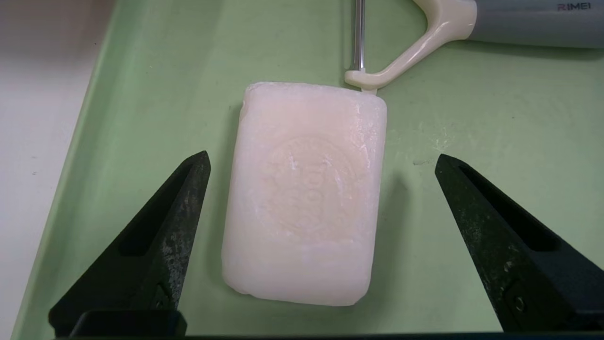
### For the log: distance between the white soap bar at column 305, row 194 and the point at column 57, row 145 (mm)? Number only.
122

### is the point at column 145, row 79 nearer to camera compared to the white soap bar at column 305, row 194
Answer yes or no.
no

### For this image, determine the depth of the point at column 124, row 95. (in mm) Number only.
144

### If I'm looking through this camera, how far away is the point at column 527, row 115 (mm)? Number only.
150

